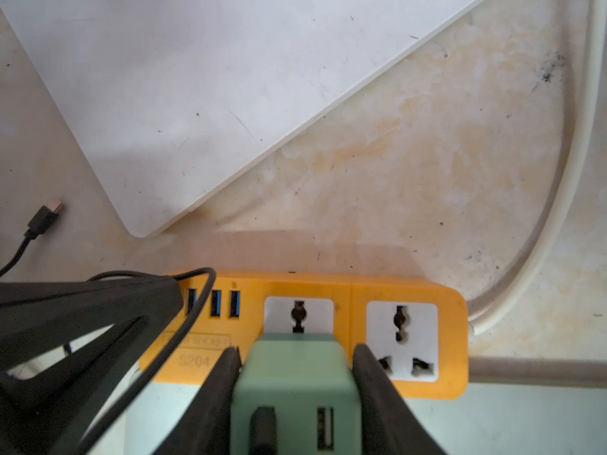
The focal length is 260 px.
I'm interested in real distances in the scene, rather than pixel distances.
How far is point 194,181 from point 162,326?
0.075m

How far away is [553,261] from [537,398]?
0.073 m

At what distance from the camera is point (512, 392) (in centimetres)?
14.1

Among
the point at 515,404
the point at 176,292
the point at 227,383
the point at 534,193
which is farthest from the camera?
the point at 534,193

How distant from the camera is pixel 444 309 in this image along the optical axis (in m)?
0.128

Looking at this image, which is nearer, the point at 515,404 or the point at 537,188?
the point at 515,404

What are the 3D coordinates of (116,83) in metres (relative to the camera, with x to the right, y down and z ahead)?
(-0.116, -0.083, 0.152)

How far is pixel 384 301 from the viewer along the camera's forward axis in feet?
0.421

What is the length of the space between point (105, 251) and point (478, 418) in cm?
23.2

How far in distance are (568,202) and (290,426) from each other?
19.5 cm

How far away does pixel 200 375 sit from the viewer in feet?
0.408

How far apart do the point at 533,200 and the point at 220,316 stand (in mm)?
195

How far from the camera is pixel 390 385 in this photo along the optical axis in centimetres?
7.2

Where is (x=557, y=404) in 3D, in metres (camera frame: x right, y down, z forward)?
(0.133, 0.087, 0.141)

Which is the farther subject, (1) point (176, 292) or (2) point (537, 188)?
(2) point (537, 188)

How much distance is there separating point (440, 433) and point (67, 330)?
17.4cm

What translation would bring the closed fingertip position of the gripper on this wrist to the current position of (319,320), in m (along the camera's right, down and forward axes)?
(0.011, -0.006, 0.031)

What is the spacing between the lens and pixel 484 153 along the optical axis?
0.165 meters

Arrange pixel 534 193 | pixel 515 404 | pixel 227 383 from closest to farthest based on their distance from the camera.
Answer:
pixel 227 383 < pixel 515 404 < pixel 534 193

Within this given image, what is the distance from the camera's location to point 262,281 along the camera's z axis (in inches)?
5.04

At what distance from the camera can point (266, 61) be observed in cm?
15.2

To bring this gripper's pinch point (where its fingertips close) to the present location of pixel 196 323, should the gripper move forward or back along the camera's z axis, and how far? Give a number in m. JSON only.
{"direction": "forward", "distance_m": 0.030}

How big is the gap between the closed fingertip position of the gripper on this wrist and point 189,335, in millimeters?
61

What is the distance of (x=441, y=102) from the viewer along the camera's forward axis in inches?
6.54

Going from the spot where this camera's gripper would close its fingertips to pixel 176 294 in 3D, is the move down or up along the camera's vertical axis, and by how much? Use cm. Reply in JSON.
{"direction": "up", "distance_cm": 2.0}

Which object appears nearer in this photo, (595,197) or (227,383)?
(227,383)

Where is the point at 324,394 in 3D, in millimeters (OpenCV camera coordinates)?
(6, 48, 80)
